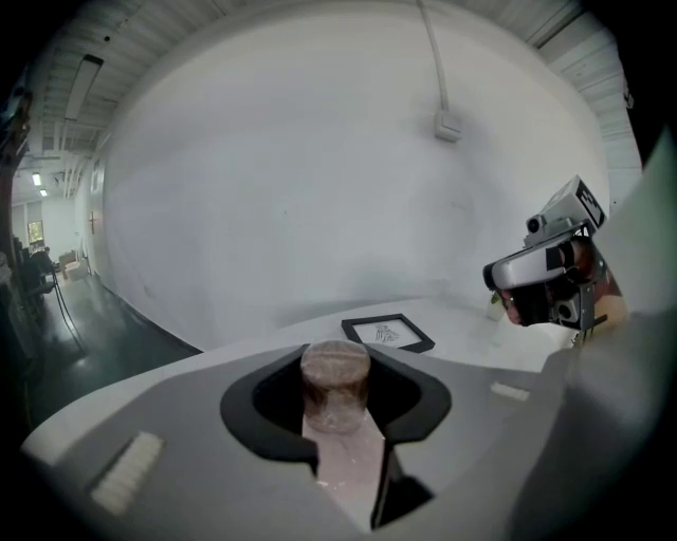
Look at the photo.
| the spot at <362, 237> observed depth (centimeters) | 52.1 |
| the spot at <421, 272> observed depth (centimeters) | 52.8 |
| the spot at <242, 159> camera depth (centimeters) | 48.8 |
